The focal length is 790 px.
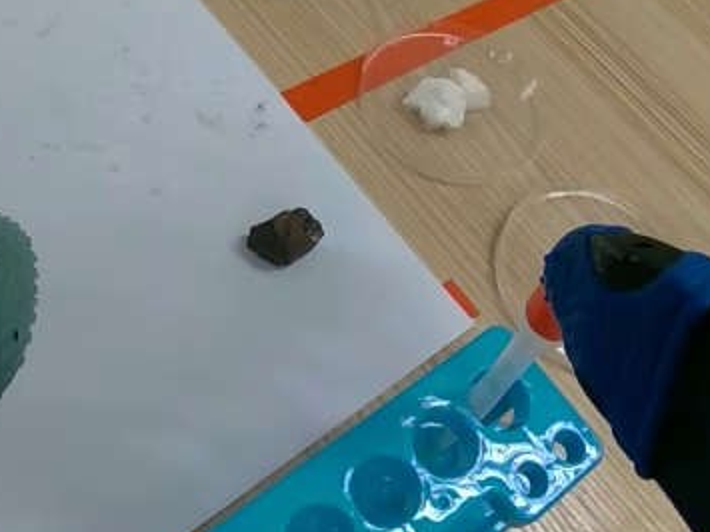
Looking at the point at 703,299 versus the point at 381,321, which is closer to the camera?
the point at 703,299

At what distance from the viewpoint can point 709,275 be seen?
0.303ft

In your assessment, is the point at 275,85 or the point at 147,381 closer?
the point at 147,381

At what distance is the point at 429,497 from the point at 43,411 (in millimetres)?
135

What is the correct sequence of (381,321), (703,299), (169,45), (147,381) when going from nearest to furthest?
(703,299) < (147,381) < (381,321) < (169,45)

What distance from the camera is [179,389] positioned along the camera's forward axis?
11.28 inches

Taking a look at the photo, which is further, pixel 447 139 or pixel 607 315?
pixel 447 139

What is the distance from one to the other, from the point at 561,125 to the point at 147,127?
7.84 inches

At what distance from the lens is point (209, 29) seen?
366 millimetres

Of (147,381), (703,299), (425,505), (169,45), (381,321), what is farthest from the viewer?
(169,45)

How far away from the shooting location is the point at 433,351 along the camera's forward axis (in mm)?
315

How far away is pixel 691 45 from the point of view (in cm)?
43.6

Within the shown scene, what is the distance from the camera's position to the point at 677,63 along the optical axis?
0.426 m

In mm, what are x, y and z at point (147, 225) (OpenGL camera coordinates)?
(-83, 17, -313)

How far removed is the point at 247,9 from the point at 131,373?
0.624 feet

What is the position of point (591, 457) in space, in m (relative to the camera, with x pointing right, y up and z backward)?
(0.078, -0.063, -0.260)

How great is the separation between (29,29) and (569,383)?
0.920ft

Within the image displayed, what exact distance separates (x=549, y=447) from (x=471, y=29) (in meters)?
0.235

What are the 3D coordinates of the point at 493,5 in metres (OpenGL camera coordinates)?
(0.075, 0.141, -0.417)

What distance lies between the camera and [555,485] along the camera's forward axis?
254mm

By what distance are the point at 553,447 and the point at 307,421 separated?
3.51 inches

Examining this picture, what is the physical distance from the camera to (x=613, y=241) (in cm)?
10.7

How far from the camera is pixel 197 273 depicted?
0.309 meters
